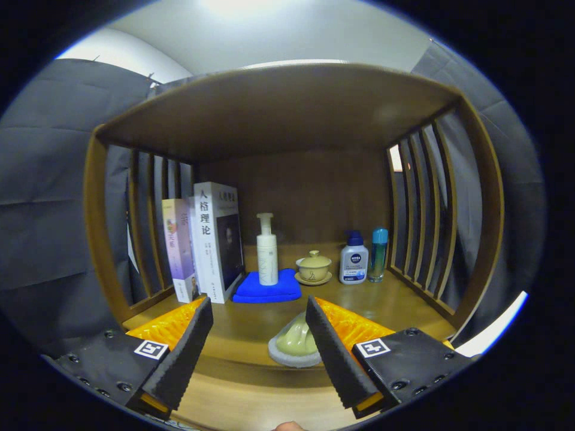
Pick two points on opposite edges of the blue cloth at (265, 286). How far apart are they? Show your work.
Physical span ≈ 12.7 cm
Edges: (237, 290), (299, 283)
Apparent span = √((299 - 237)² + (290 - 283)²) = 62 px
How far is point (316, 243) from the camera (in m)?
0.49
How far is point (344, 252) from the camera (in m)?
0.40
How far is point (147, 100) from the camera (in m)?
0.18
